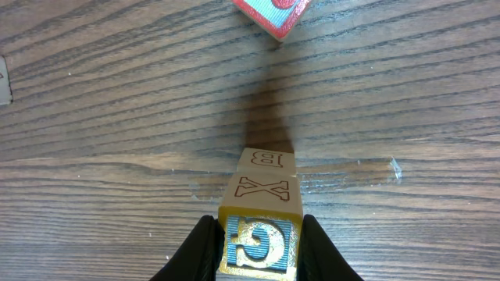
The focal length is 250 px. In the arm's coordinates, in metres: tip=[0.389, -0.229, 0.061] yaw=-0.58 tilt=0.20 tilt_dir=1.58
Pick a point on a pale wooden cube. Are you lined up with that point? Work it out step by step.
Pale wooden cube: at (259, 160)
Spot straight below the gripper: (248, 230)
Offset right in the picture: about 0.001 m
Offset up in the picture: about 0.010 m
Picture right, in the arm's axes = (cos(yaw), sin(yaw)) = (cos(-0.58), sin(-0.58)) = (0.836, -0.548)
Picture up, in the arm's axes = (-sin(yaw), cos(yaw)) = (0.548, 0.836)
Move = offset right * picture right + offset up * picture up = 0.001 * (0.836, -0.548) + 0.010 * (0.548, 0.836) = (0.006, 0.008) m
Target = tip + move = (0.389, -0.229) + (0.006, 0.008) = (0.395, -0.221) m
Distance to move = sqrt(0.006^2 + 0.008^2) = 0.010 m
Lined up (within 0.02 m)? 0.010 < 0.02, so yes
